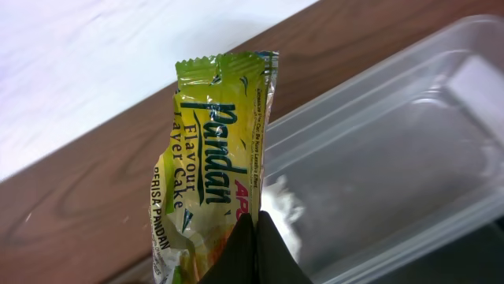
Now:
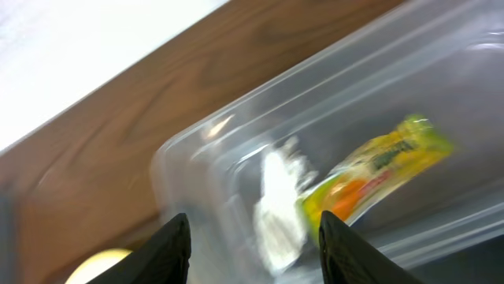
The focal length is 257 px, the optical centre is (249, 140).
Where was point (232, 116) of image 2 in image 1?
hidden
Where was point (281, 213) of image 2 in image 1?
hidden
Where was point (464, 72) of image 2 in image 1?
[413, 120]
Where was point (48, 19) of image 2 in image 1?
[60, 69]
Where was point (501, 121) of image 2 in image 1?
[444, 159]
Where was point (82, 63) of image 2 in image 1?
[82, 107]
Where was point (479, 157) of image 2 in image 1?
[431, 188]
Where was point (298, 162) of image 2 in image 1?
[287, 198]
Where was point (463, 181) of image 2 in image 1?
[422, 208]
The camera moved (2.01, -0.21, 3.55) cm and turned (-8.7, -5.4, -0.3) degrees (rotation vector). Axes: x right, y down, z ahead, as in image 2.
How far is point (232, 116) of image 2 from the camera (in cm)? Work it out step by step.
In image 1: hidden, so can't triangulate
Depth ≈ 30.2 cm
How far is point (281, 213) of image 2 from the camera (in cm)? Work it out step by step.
In image 1: hidden, so can't triangulate
Depth ≈ 22.6 cm
